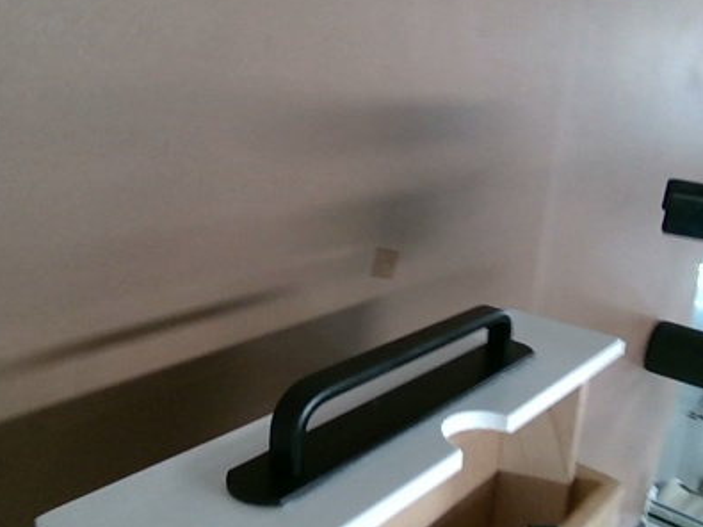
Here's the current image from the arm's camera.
the handle near (x=378, y=397) depth from viewpoint	32.9 cm.
the white panel near (x=330, y=488) depth from viewpoint	26.2 cm.
point (x=132, y=194) depth from viewpoint	36.1 cm.
point (x=221, y=203) depth from viewpoint	40.7 cm.
point (x=95, y=469) depth from viewpoint	38.3 cm.
point (x=234, y=221) depth from viewpoint	41.7 cm.
depth reading for point (x=66, y=292)	34.6 cm.
